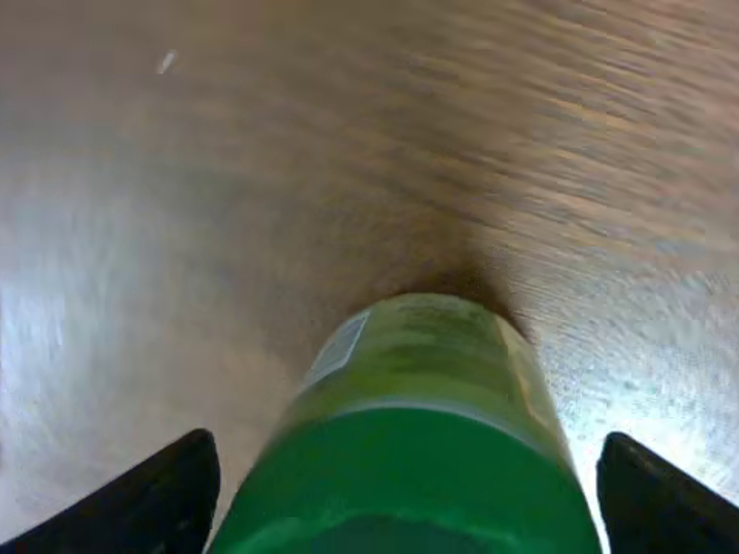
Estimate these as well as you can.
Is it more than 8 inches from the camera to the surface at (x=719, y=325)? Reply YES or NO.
NO.
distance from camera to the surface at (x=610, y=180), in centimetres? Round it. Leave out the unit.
12
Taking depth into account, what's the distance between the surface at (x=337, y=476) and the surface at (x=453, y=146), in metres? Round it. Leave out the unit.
0.09
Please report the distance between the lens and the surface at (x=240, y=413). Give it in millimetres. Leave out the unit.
161
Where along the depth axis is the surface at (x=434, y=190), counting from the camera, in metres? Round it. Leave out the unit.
0.13
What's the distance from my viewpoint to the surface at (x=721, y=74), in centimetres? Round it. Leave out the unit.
11
